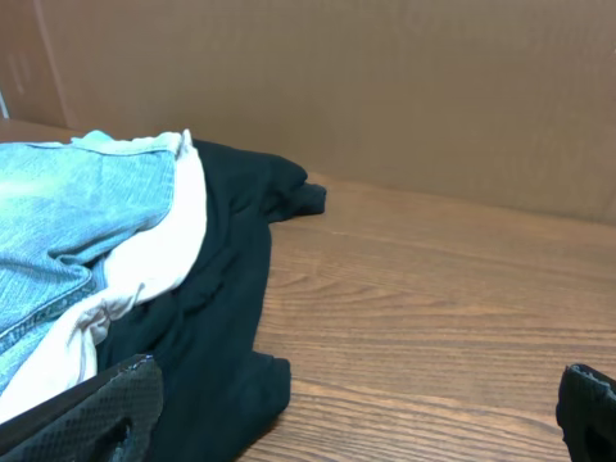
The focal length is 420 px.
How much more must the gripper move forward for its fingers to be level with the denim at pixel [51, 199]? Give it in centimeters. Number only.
24.9
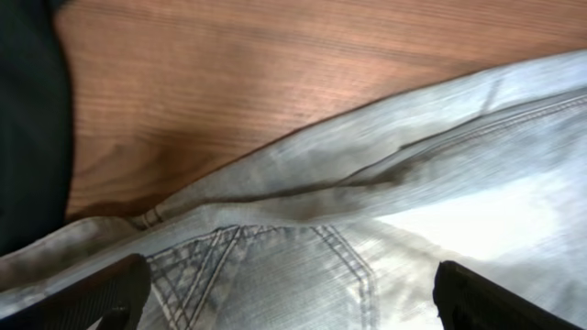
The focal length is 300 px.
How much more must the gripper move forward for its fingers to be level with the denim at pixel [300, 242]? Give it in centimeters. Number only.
10.4
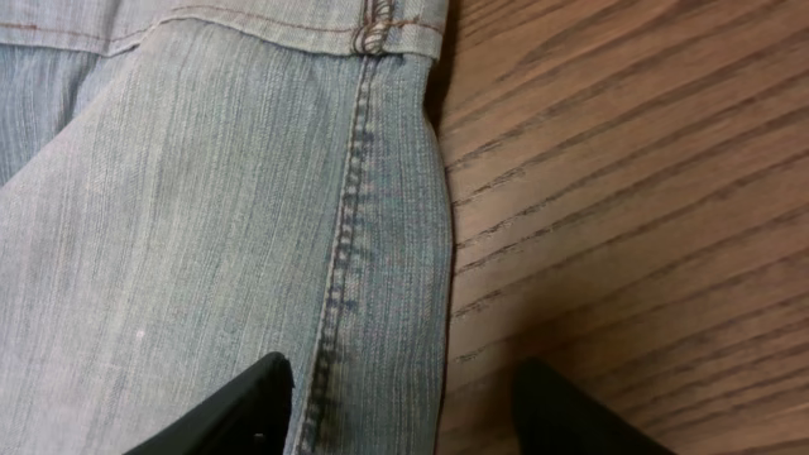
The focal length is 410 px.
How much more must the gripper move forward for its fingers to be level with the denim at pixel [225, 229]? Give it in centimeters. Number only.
4.4
